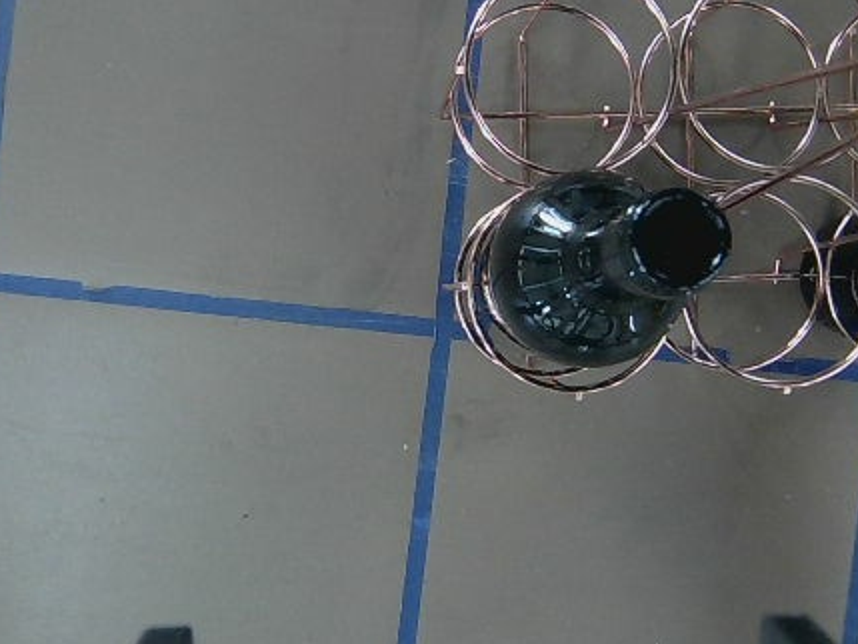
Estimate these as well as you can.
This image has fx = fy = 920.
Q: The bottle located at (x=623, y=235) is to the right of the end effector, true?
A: yes
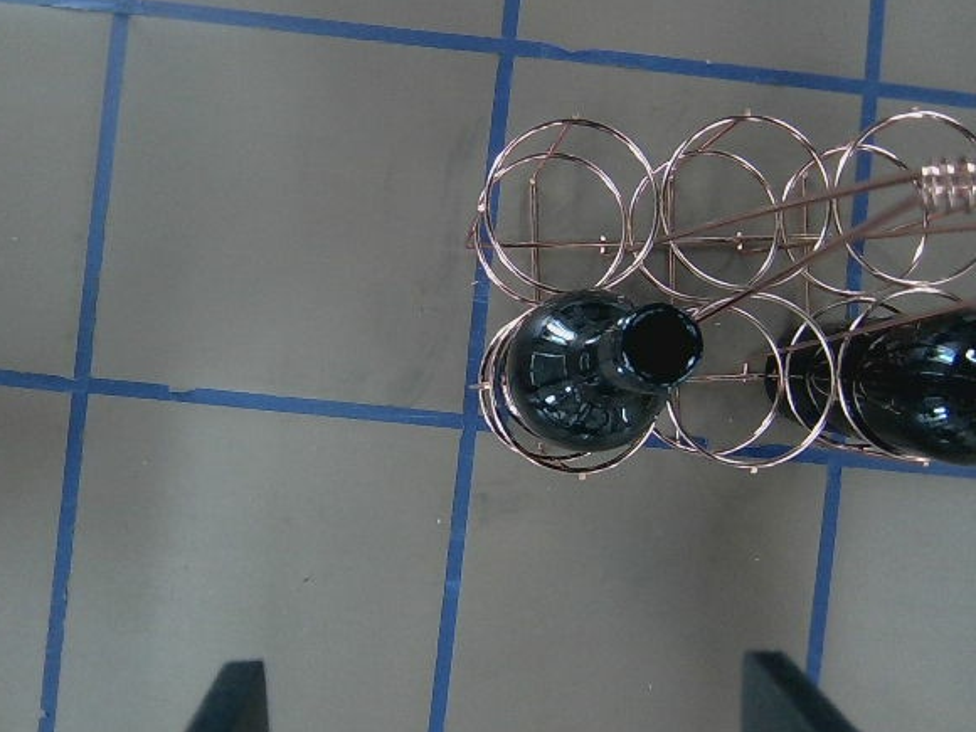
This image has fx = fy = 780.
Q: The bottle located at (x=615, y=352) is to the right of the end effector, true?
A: yes
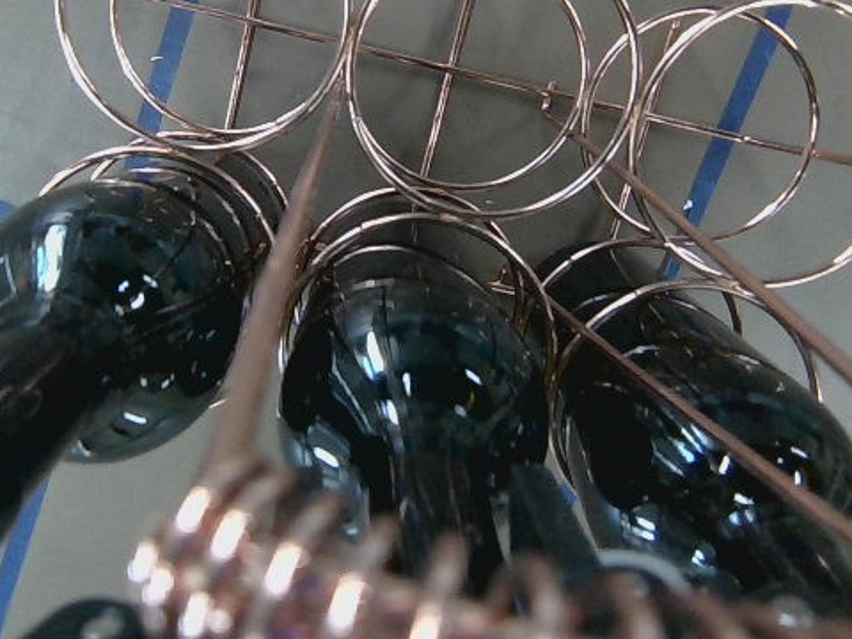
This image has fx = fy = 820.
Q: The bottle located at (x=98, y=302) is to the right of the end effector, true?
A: no
